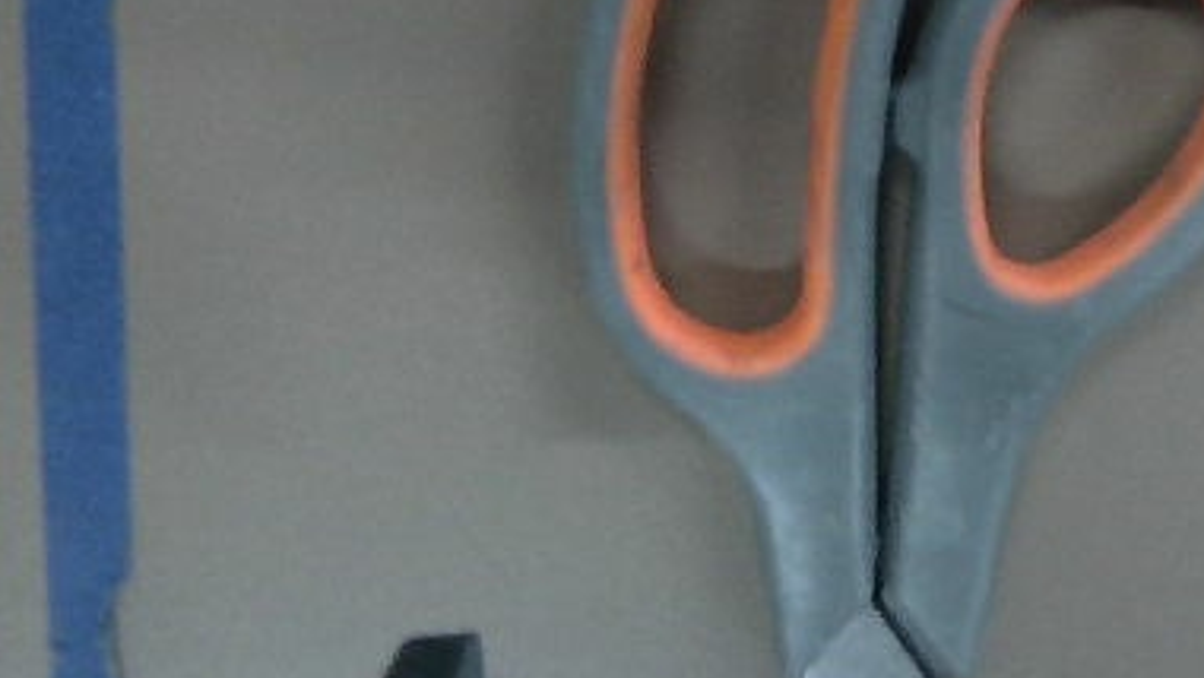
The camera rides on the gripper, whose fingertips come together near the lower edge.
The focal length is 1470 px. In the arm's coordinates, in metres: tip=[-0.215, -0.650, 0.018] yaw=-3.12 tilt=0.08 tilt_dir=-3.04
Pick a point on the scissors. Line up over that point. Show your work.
Scissors: pixel (882, 562)
Going straight down, the gripper lands at: (905, 598)
Error right in the image ≈ -0.003 m
Error up in the image ≈ 0.004 m
Image right, in the arm's axes = (cos(yaw), sin(yaw)) = (cos(-3.12), sin(-3.12)) = (-1.000, -0.022)
Image up, in the arm's axes = (-sin(yaw), cos(yaw)) = (0.022, -1.000)
Move = error right × image right + error up × image up = -0.003 × (-1.000, -0.022) + 0.004 × (0.022, -1.000) = (0.003, -0.004) m
New position = tip + move = (-0.215, -0.650) + (0.003, -0.004) = (-0.212, -0.654) m
Length of the move = √(0.003² + (-0.004)²) = 0.005 m
Already lined up (within 0.02 m)? 0.005 < 0.02, so yes
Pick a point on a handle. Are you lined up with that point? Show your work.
Handle: pixel (784, 388)
Going straight down, the gripper lands at: (905, 598)
Error right in the image ≈ -0.014 m
Error up in the image ≈ 0.028 m
Image right, in the arm's axes = (cos(yaw), sin(yaw)) = (cos(-3.12), sin(-3.12)) = (-1.000, -0.022)
Image up, in the arm's axes = (-sin(yaw), cos(yaw)) = (0.022, -1.000)
Move = error right × image right + error up × image up = -0.014 × (-1.000, -0.022) + 0.028 × (0.022, -1.000) = (0.015, -0.028) m
New position = tip + move = (-0.215, -0.650) + (0.015, -0.028) = (-0.200, -0.678) m
Length of the move = √(0.015² + (-0.028)²) = 0.032 m
Lined up (within 0.02 m)? 0.032 ≥ 0.02, so no
